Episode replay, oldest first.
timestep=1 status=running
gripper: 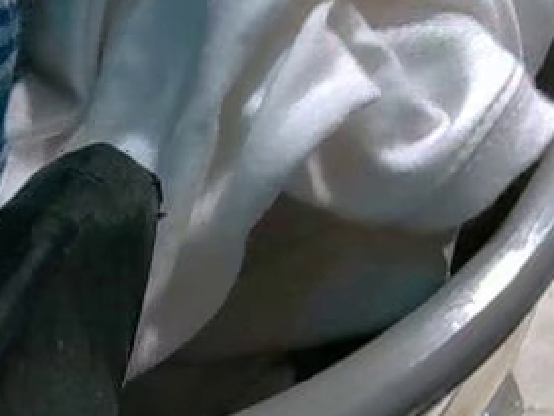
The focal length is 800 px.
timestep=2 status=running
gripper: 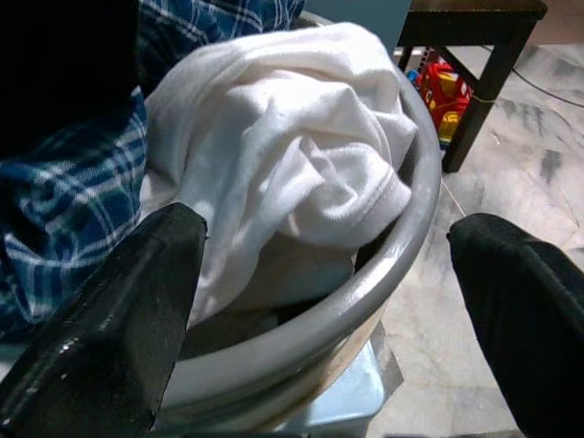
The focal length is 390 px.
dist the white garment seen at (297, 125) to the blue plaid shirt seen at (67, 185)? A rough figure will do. 7 centimeters
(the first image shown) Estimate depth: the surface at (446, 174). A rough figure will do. 14 centimeters
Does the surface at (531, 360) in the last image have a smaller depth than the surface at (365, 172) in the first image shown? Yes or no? Yes
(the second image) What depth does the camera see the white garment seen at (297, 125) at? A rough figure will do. 13 centimeters
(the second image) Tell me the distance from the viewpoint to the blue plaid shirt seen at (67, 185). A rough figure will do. 11 centimeters
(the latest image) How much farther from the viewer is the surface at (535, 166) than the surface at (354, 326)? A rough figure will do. 92 centimeters
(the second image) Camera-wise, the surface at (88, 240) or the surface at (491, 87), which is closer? The surface at (88, 240)
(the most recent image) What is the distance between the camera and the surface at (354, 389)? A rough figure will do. 40 centimeters
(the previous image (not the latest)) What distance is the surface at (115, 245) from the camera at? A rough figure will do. 9 centimeters
